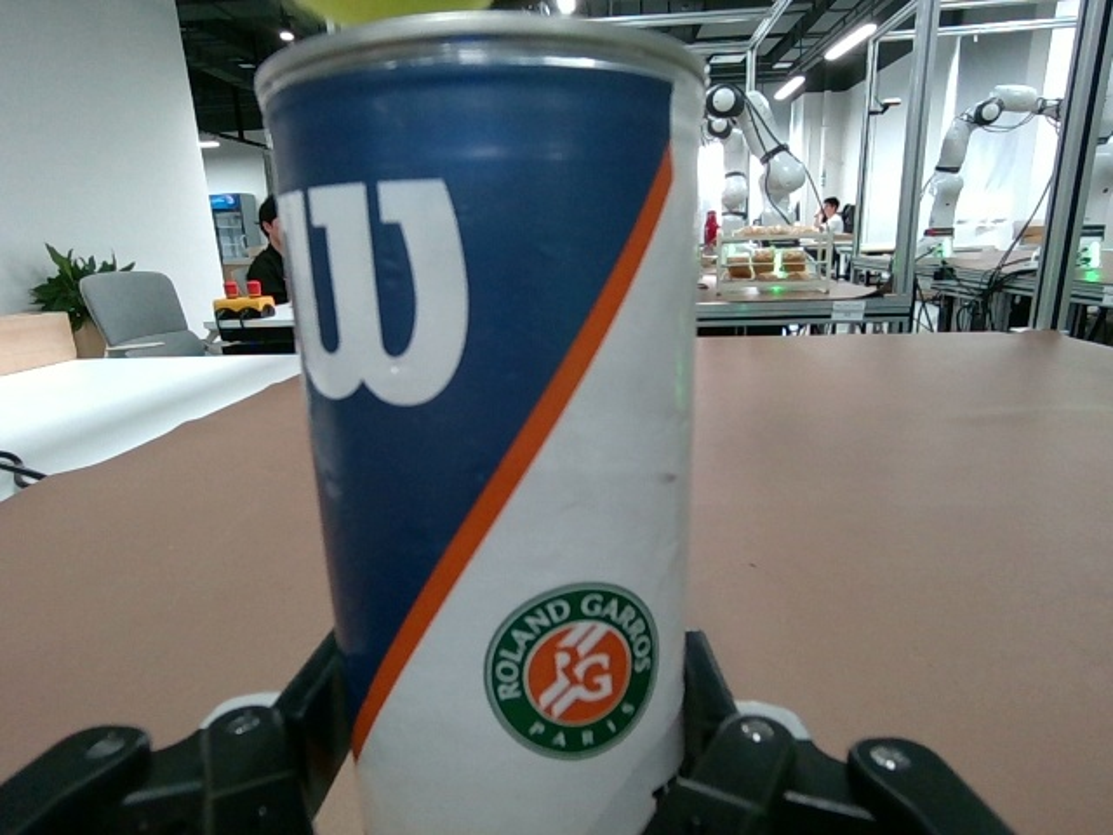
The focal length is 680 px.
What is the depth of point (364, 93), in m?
0.087
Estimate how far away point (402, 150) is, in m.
0.087
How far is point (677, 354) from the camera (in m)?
0.107
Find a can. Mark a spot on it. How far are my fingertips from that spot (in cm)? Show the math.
Where the fingertips would meet: pixel (519, 679), depth ~ 16.4 cm
Can: pixel (498, 420), depth ~ 9.7 cm
Forward = object depth - fingertip depth = 9.7 - 16.4 = -6.7 cm
Right of the fingertips ~ 0.1 cm
Down from the fingertips ~ -6.3 cm
Total distance = sqrt(forward**2 + right**2 + down**2) = sqrt((-6.7)**2 + 0.1**2 + (-6.3)**2) = 9.2 cm
